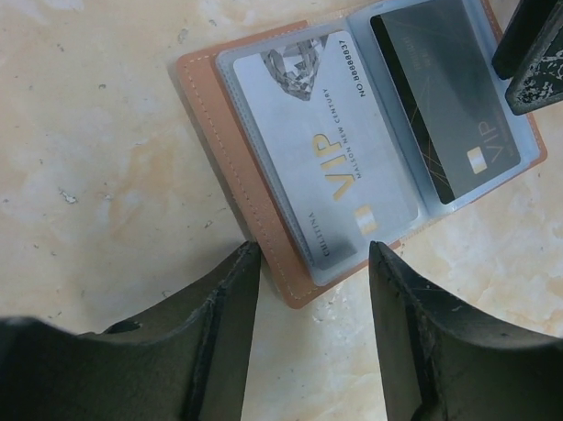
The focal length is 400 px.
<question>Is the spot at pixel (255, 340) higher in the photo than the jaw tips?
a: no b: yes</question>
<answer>a</answer>
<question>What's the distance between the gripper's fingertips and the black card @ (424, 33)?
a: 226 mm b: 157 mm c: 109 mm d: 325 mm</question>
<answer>c</answer>
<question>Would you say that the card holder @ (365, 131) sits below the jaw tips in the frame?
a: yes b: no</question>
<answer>b</answer>
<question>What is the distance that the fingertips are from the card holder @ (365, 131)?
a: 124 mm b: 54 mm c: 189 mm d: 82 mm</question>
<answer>b</answer>
